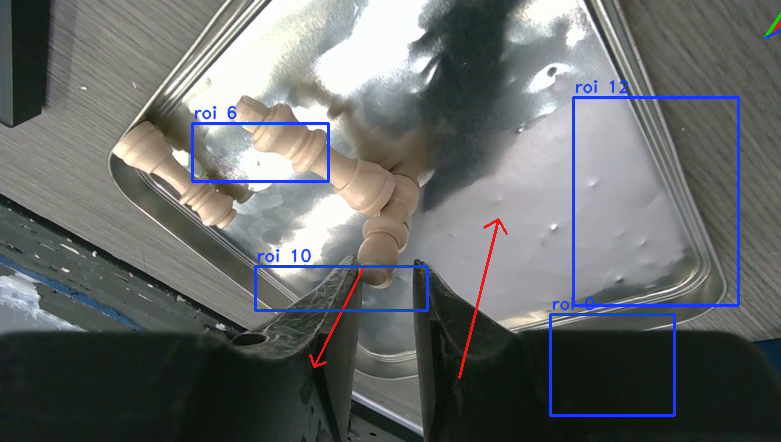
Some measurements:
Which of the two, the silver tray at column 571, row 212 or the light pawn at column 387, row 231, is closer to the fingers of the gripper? the light pawn
